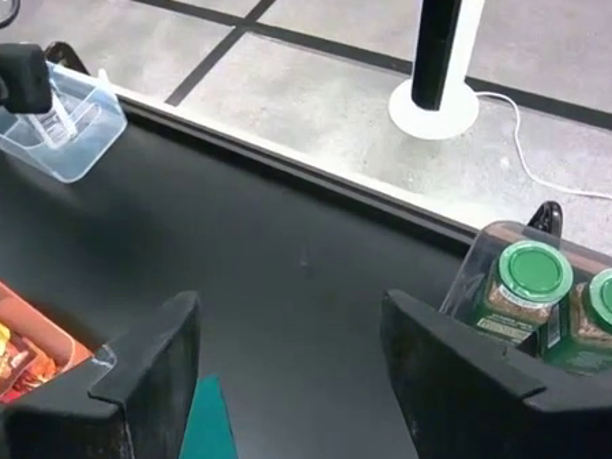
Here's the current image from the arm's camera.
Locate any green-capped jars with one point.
(533, 273)
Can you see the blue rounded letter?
no
